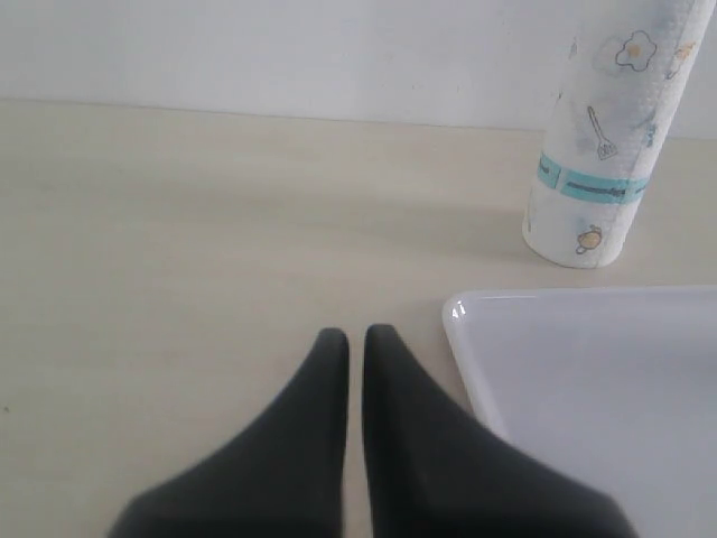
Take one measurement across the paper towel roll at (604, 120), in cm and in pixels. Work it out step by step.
Actual span ≈ 8.1 cm
Edges: (554, 103), (664, 141)
Span in pixels = sqrt((664 - 554)^2 + (141 - 103)^2) = 116 px
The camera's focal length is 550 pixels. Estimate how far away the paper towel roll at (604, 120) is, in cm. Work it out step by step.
Distance from the camera = focal length * actual span / span in pixels = 550 * 8.1 / 116 = 38.4 cm
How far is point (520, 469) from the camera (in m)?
0.065
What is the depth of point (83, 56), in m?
0.621
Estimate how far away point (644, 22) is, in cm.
34.9
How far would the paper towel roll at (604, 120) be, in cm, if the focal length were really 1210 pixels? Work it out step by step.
Distance from the camera = focal length * actual span / span in pixels = 1210 * 8.1 / 116 = 84.5 cm
